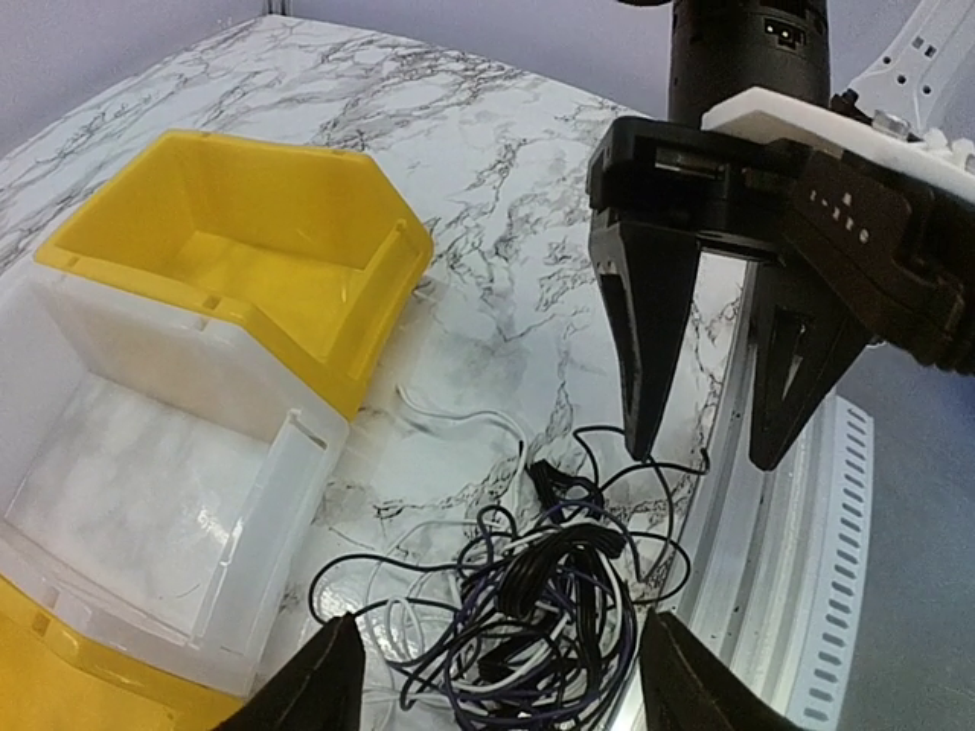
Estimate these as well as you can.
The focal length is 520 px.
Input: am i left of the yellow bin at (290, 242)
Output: no
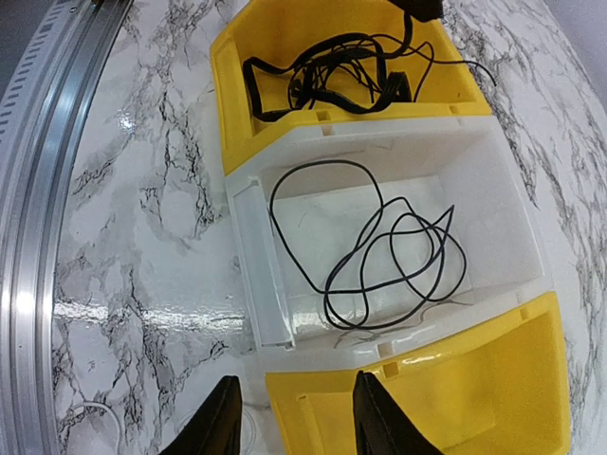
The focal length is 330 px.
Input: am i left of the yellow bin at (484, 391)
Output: yes
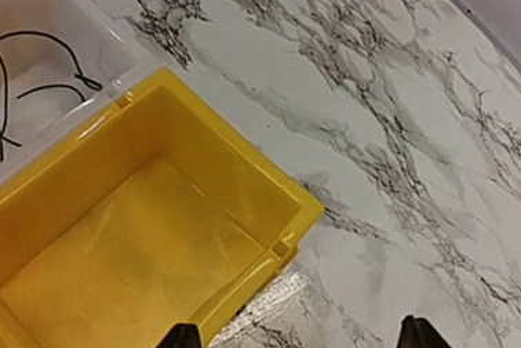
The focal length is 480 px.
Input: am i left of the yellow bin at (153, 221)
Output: no
